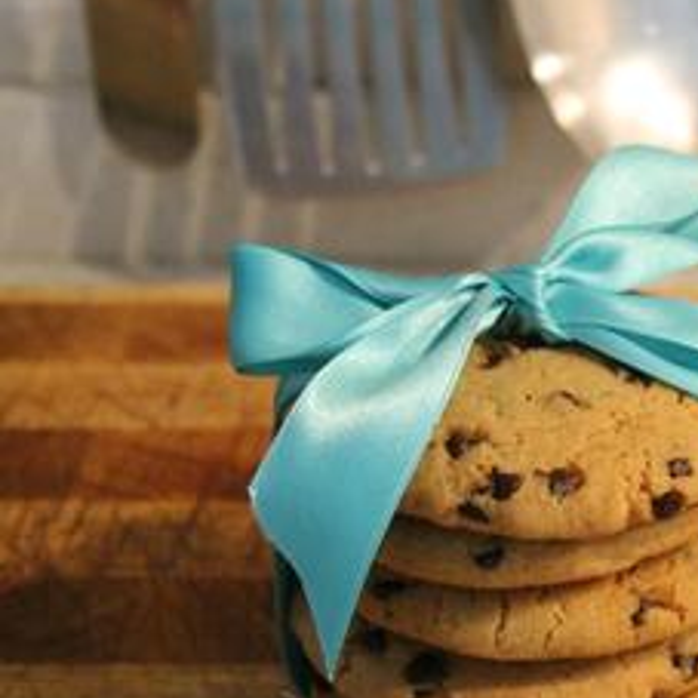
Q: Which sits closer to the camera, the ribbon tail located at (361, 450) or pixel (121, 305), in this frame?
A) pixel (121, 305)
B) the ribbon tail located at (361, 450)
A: B
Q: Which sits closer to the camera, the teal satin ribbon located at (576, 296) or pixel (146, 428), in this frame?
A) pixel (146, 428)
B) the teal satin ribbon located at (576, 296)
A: B
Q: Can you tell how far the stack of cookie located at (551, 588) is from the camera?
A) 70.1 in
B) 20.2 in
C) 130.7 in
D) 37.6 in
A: B
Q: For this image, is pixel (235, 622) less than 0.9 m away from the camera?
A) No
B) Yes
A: B
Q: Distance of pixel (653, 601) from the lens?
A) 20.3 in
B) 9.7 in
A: A
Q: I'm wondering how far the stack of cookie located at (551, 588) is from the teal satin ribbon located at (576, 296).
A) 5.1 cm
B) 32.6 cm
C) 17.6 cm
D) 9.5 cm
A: A
